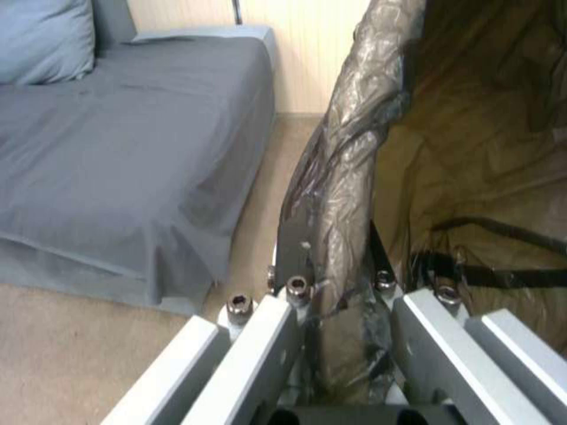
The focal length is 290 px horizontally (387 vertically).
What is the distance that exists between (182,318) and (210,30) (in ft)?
2.467

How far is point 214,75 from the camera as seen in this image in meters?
0.783

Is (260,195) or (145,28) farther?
(145,28)

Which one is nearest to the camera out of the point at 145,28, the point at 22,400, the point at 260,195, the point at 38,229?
the point at 38,229

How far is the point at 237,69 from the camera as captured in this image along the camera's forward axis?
79.7cm

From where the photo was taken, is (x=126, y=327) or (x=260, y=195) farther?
(x=260, y=195)

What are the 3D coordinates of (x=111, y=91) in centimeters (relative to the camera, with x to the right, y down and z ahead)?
(-47.7, -26.2, 79.5)

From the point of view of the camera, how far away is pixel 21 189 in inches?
21.66

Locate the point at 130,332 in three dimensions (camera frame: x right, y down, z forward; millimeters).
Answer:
(-376, 208, 707)

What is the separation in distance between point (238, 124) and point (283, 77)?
0.513 metres

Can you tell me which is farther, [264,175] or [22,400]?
[264,175]

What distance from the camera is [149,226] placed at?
48.9 centimetres

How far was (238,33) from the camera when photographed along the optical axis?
3.231ft

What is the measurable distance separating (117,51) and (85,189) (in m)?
0.653

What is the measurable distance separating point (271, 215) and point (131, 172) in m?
0.420

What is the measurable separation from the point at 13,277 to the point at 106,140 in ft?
1.567

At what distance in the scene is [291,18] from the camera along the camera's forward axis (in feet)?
3.394

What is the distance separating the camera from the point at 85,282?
0.723 m

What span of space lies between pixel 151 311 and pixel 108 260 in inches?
9.24

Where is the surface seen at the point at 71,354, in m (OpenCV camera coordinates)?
(-0.508, 0.242, 0.689)

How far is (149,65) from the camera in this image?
2.900 feet

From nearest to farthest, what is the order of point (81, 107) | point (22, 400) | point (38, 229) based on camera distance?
point (38, 229), point (22, 400), point (81, 107)

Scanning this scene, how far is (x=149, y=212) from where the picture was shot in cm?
49.3
